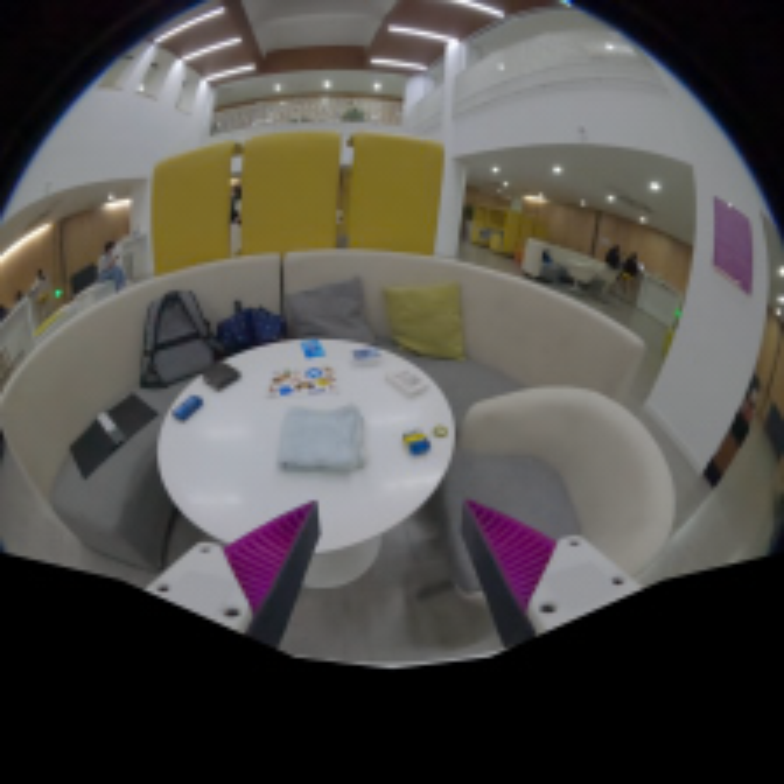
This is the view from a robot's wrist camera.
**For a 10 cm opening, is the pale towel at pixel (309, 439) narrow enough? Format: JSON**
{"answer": false}

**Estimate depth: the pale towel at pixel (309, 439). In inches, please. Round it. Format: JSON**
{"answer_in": 27}

